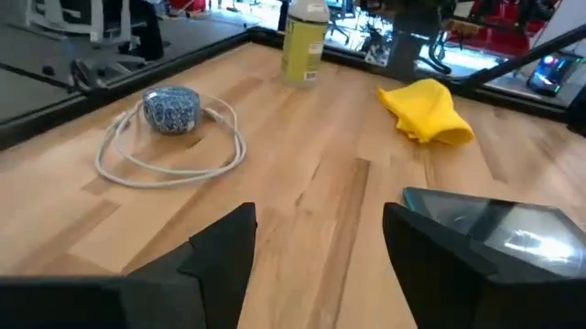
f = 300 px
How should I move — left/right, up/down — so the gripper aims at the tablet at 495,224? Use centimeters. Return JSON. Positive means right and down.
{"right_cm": 20.3, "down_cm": 10.8}
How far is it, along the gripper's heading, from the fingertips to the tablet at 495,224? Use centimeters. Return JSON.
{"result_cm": 17.8}
